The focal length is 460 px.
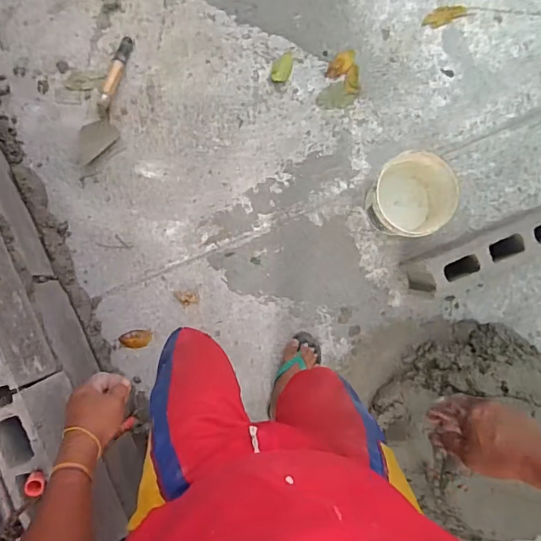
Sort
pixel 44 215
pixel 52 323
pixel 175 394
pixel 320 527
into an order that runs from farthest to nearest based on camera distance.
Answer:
1. pixel 44 215
2. pixel 52 323
3. pixel 175 394
4. pixel 320 527

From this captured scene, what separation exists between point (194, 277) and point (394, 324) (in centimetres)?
59.5

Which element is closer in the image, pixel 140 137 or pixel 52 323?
pixel 52 323

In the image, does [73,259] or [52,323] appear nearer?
[52,323]

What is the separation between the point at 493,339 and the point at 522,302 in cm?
16.0

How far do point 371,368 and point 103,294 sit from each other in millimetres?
805

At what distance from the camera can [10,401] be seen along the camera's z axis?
0.857 metres

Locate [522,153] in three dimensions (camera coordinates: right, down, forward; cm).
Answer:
(72.1, -33.3, 138.8)

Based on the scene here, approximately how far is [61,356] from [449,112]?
125.2 centimetres

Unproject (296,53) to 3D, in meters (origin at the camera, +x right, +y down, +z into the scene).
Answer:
(0.071, -0.617, 1.355)

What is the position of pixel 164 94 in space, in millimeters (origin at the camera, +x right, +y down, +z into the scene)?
(-307, -503, 1333)

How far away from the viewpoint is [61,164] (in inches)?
51.87

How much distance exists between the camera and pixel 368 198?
1.340 meters

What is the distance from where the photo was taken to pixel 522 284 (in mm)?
1368

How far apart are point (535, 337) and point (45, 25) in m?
1.677

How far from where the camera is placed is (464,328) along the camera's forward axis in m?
1.346

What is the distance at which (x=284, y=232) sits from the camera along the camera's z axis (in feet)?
4.392

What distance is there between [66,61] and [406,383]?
1.339m

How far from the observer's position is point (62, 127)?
4.369 ft

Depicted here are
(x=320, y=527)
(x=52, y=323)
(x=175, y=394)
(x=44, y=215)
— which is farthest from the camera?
(x=44, y=215)

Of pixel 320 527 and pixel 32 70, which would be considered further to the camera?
pixel 32 70

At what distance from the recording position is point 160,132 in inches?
52.48

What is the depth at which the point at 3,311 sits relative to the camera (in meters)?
0.911
